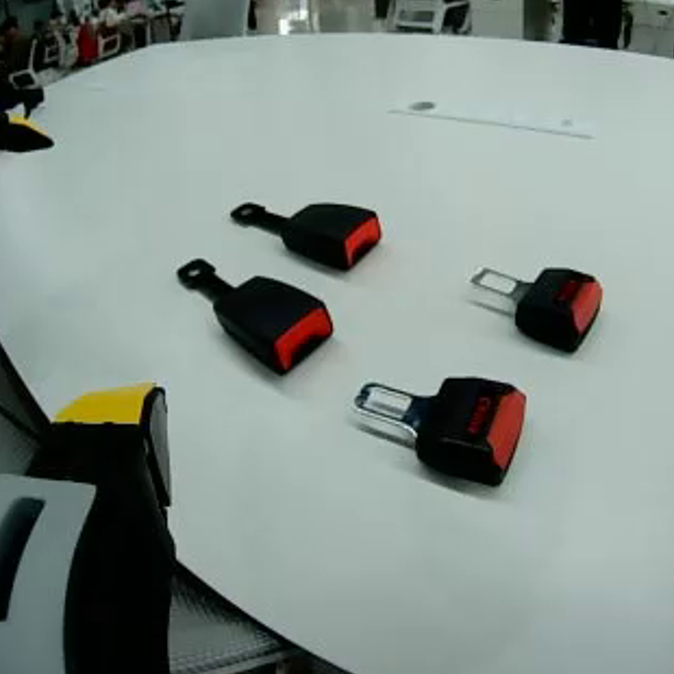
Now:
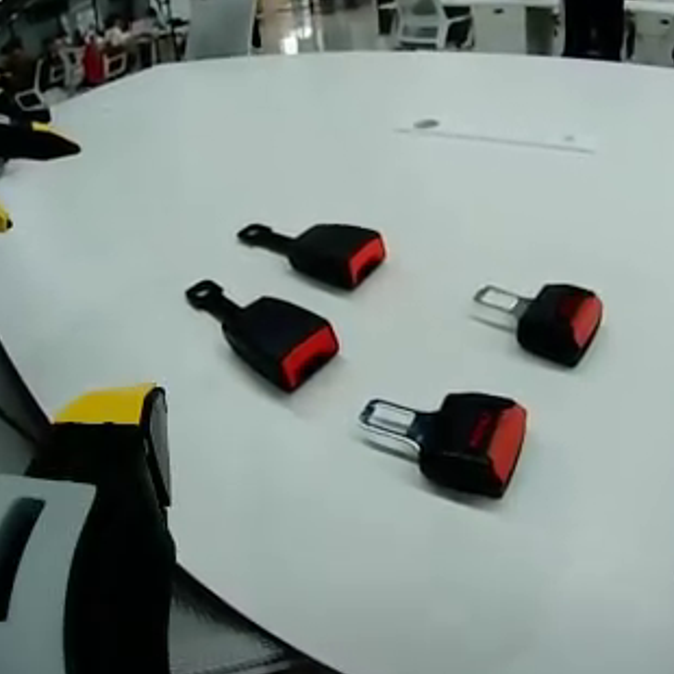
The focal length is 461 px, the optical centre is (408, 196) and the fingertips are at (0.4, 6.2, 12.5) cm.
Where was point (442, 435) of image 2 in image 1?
[439, 421]
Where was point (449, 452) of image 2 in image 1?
[447, 438]
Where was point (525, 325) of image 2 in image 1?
[523, 309]
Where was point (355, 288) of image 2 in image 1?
[350, 268]
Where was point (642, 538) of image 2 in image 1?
[641, 526]
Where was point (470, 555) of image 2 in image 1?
[466, 545]
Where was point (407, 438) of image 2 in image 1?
[403, 423]
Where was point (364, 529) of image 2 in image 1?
[358, 516]
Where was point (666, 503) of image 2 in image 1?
[666, 495]
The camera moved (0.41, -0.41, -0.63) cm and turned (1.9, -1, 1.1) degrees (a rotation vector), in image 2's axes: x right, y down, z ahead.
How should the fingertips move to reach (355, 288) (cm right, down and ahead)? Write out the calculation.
In image 1: (350, 268)
Lens distortion: small
Without the rotation = (350, 268) rotated by (-1.9, 1, -1.1) degrees = (359, 285)
Parallax in x = 359 - 355 = 4 px, too small to triangulate
Depth by eye ≈ 36.4 cm
Right of the camera ≈ -4.3 cm
Down from the camera ≈ 7.4 cm
Offset = (right, down, depth) - fingertips = (-4.3, 7.4, 36.4) - (0.4, 6.2, 12.5) = (-4.7, 1.2, 23.9) cm
Between the fingers? no
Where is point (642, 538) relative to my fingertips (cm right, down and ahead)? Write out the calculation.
In image 1: (641, 526)
Lens distortion: large, but it mostly cancels out here
Without the rotation = (641, 526) rotated by (-1.9, 1, -1.1) degrees = (664, 548)
Parallax in x = 664 - 642 = 22 px
Pixels from centre = 664 - 408 = 256 px
Depth = (focal length × move right - pixels from centre × move ahead) / parallax = (461 × 0.41 - 256 × (-0.63)) / 22 = (189.01 - (-161.28)) / 22 = 350.29 / 22 = 15.9 cm
Right of the camera ≈ 11.6 cm
Down from the camera ≈ 17.0 cm
Offset = (right, down, depth) - fingertips = (11.6, 17.0, 15.9) - (0.4, 6.2, 12.5) = (11.2, 10.8, 3.4) cm
Between the fingers? no
